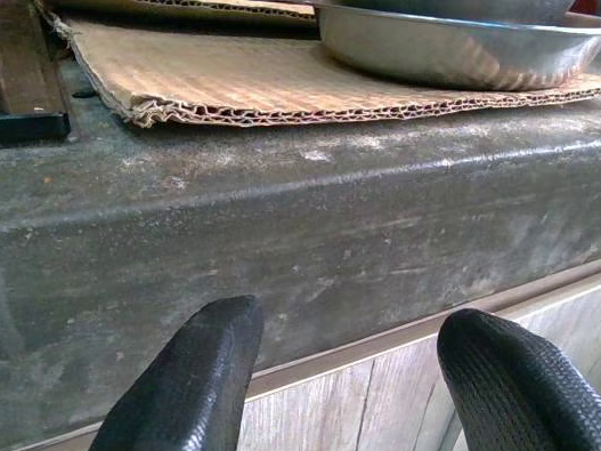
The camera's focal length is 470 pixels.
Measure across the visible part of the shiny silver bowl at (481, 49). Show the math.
Physical size ≈ 13.2 cm
Opposite edges: (324, 44), (595, 53)
Size in the image = √((595 − 324)² + (53 − 44)²) = 271 px
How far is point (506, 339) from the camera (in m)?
0.079
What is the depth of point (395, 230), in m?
0.167
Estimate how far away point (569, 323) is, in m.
0.295
